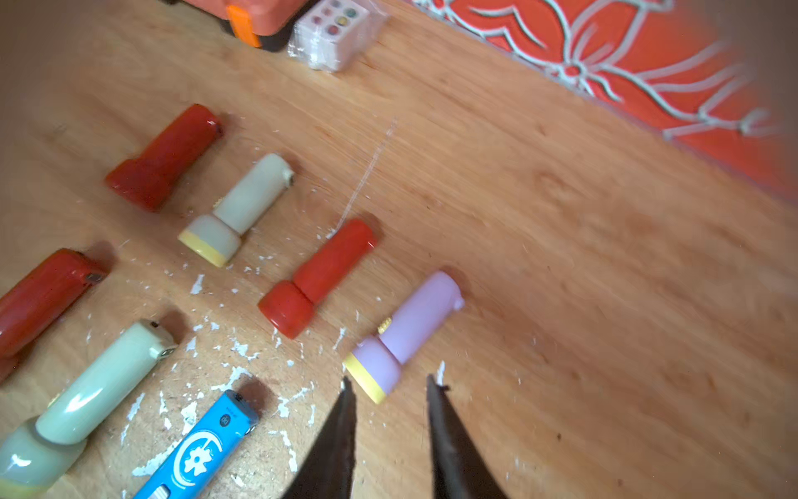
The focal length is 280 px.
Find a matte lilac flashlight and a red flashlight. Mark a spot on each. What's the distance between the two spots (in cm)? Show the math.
Matte lilac flashlight: at (383, 352), depth ~ 23.9 cm
Red flashlight: at (142, 179), depth ~ 27.8 cm
Difference in the image plane ~ 28.2 cm
Depth difference = 27.8 - 23.9 = 3.9 cm
Straight-line distance = sqrt(difference in the image plane**2 + depth difference**2) = sqrt(28.2**2 + 3.9**2) = 28.5 cm
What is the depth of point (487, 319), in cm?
29.2
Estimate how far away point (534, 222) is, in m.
0.33
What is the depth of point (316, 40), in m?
0.36
